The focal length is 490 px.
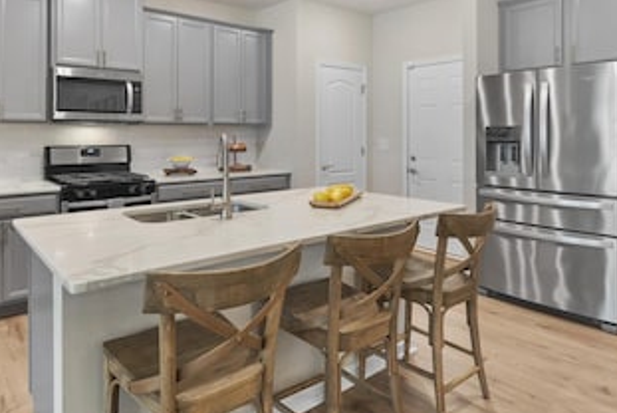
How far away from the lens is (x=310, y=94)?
16.5 feet

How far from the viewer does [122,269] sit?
4.59ft

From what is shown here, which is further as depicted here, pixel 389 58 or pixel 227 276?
pixel 389 58

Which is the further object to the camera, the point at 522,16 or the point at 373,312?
the point at 522,16

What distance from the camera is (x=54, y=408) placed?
1661 millimetres

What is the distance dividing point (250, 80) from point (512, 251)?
9.31 ft

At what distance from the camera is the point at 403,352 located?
3012 mm

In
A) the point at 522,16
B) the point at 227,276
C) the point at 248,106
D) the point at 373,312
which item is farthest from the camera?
the point at 248,106

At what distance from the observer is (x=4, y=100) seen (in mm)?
3279

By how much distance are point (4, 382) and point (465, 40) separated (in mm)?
4026

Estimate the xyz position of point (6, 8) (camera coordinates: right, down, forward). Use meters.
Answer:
(-2.24, -1.46, 3.18)

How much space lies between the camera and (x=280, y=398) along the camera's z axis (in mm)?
2207

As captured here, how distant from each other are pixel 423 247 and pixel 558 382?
101 inches

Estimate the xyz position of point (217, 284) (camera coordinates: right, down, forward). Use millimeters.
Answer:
(-250, 194, 1295)

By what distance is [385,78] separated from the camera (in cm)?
560

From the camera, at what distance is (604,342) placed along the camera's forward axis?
349 centimetres

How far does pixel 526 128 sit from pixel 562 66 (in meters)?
0.57

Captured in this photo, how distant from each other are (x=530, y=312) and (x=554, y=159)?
3.71ft

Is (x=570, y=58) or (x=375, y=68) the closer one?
(x=570, y=58)

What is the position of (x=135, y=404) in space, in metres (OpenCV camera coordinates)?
(-0.63, 0.68, 1.79)

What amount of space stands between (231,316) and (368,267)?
60 centimetres

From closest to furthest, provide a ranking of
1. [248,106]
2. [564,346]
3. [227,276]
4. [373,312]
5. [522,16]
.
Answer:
[227,276] → [373,312] → [564,346] → [522,16] → [248,106]

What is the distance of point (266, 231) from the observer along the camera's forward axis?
6.50 feet
